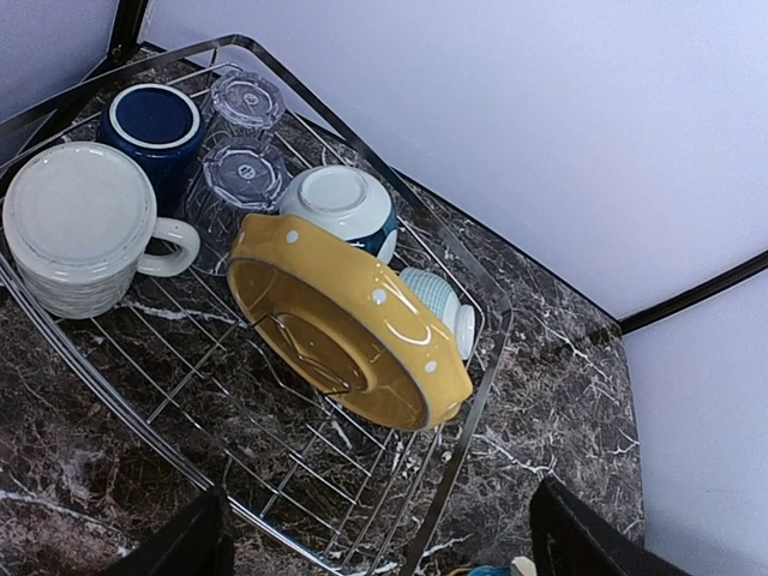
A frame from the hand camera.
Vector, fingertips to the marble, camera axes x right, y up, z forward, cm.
(-20.8, -8.9, 12.9)
